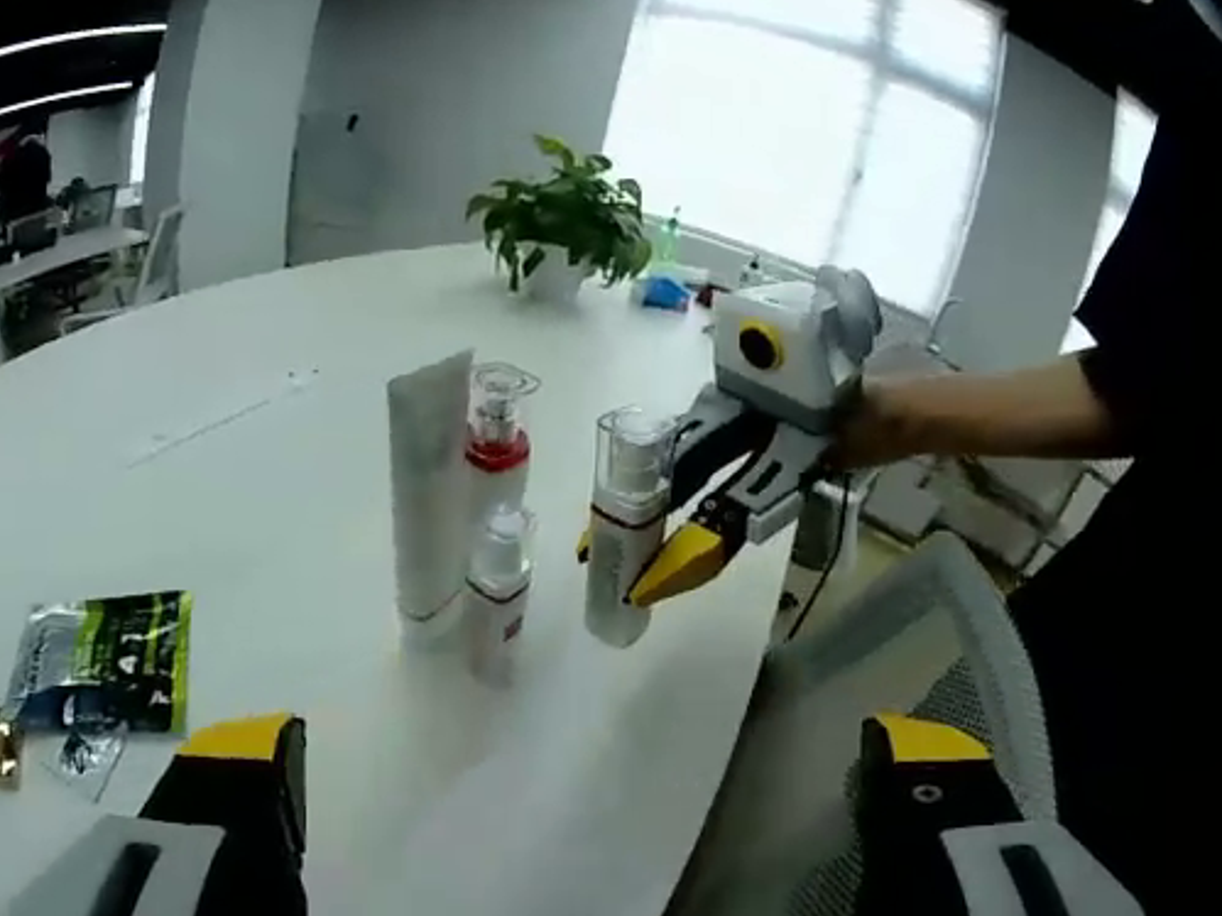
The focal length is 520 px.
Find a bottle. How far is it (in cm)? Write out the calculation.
Pixel: (630, 498)
Edge pixels: (592, 523), (663, 530)
Span in the image = sqrt((663 - 592)^2 + (530 - 523)^2) = 71 px
Actual span ≈ 3.2 cm
Depth = focal length * actual span / span in the image = 520 * 3.2 / 71 = 23.4 cm
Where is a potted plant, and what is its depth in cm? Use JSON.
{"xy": [559, 229], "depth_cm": 93.1}
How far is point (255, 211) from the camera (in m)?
2.258
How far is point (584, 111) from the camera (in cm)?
209.7
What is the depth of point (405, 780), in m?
0.242
